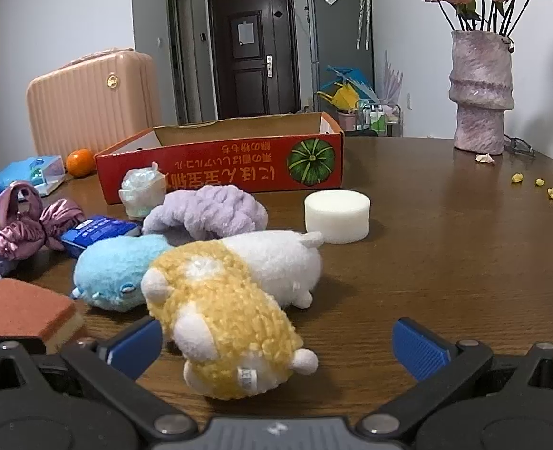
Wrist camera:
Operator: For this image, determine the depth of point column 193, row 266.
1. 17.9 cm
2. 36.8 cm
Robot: 1
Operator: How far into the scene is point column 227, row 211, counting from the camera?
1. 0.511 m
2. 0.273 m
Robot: 2
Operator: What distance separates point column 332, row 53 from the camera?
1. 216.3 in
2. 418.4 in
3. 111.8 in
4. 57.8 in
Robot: 3
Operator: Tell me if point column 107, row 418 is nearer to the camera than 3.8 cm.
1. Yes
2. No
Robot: 2
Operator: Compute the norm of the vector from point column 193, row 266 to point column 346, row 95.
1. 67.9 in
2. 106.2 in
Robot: 2
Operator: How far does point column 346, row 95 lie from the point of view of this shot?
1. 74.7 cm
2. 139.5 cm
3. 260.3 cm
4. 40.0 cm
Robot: 3
